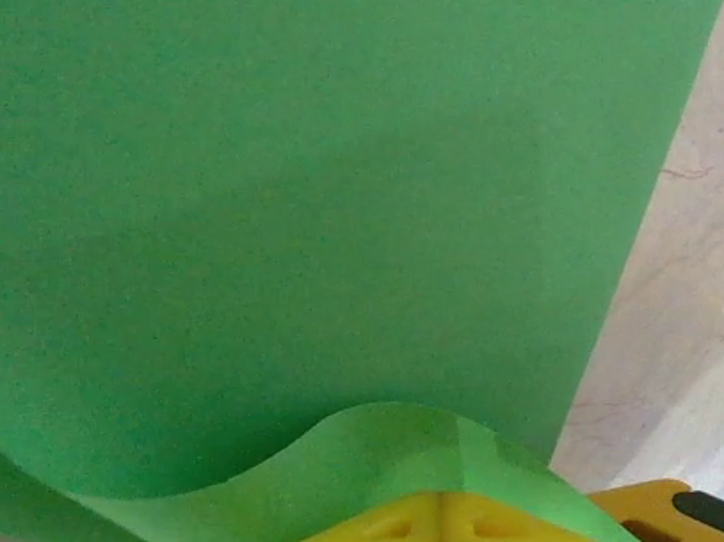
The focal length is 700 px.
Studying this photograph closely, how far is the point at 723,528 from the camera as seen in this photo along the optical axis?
0.11 meters

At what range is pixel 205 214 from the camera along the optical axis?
0.07 m

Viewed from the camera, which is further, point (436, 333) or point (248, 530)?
point (436, 333)

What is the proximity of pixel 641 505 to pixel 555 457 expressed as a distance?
0.03 meters

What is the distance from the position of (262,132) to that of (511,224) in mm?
43

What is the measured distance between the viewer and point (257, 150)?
0.236ft

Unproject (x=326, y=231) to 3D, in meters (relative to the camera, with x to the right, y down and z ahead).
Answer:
(-0.004, -0.005, 0.082)

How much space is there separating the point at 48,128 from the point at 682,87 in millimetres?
94

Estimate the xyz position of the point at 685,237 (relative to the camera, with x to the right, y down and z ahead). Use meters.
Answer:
(0.064, -0.007, 0.132)

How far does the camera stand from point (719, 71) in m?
0.11

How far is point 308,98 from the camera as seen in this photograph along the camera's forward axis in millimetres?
73

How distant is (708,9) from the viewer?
0.345 ft

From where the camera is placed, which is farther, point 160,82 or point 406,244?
point 406,244

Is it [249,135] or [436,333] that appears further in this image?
[436,333]

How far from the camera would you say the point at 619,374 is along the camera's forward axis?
14.0 centimetres

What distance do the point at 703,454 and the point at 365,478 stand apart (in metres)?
0.15

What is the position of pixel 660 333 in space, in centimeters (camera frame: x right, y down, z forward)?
(6.4, 1.3, 14.3)

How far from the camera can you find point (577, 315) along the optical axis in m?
0.12

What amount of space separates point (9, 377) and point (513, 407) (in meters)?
0.08

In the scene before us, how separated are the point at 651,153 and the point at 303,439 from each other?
0.242 ft

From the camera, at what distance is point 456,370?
0.351 feet
